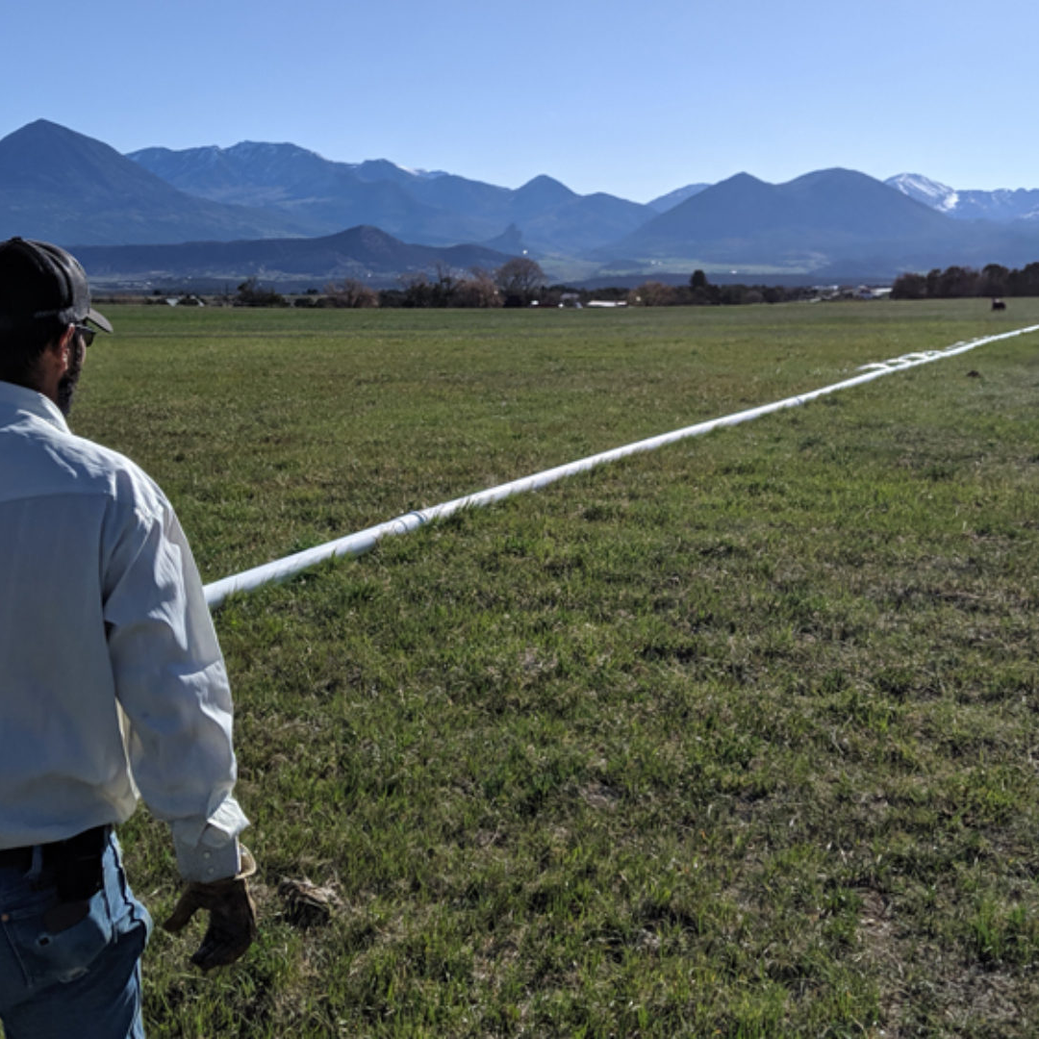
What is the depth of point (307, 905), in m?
3.469
